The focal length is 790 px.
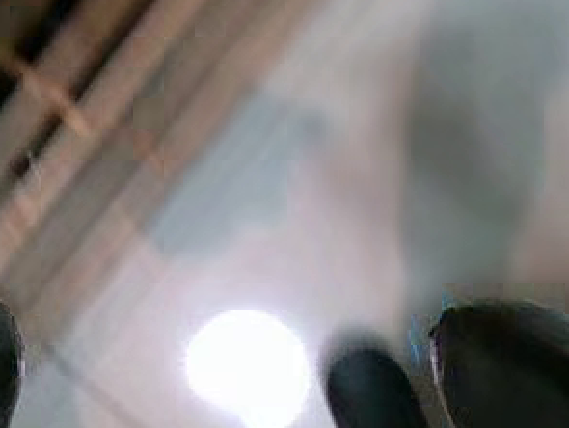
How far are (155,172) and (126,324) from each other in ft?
0.453

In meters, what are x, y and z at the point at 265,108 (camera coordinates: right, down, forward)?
(-0.018, -0.089, 0.677)

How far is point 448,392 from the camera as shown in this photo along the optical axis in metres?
0.107

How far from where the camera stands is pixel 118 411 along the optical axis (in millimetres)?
687

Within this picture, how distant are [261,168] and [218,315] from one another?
132 millimetres

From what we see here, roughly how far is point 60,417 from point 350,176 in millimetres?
338

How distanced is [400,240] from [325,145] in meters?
0.101

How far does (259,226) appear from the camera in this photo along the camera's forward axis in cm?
67.5

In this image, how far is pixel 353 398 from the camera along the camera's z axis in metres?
0.661

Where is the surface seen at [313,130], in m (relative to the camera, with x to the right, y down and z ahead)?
(0.022, -0.070, 0.675)

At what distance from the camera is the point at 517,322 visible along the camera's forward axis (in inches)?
3.59

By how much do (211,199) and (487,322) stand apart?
58.7 cm

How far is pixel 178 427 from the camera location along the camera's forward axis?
0.684m

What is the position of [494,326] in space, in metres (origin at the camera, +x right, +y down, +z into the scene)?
(0.024, 0.013, 0.094)

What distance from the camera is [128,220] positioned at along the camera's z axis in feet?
2.260

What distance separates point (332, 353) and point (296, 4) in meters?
0.296

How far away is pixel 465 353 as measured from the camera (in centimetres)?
10.0

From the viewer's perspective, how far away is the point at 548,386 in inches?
3.19
